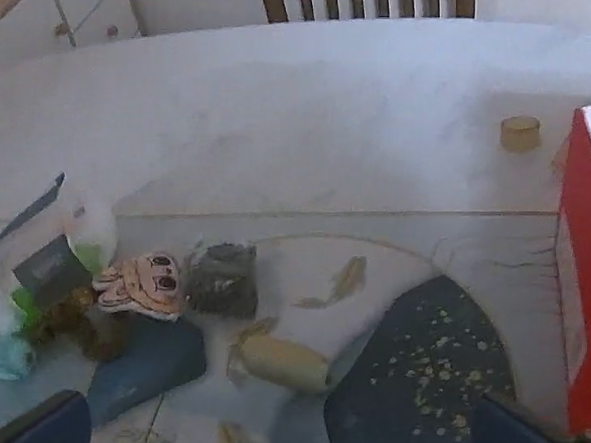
- the cartoon-faced plush doll at column 145, row 284 observed depth: 364 mm
- the cartoon-faced plush doll at column 145, row 284 end-to-end length: 53 mm
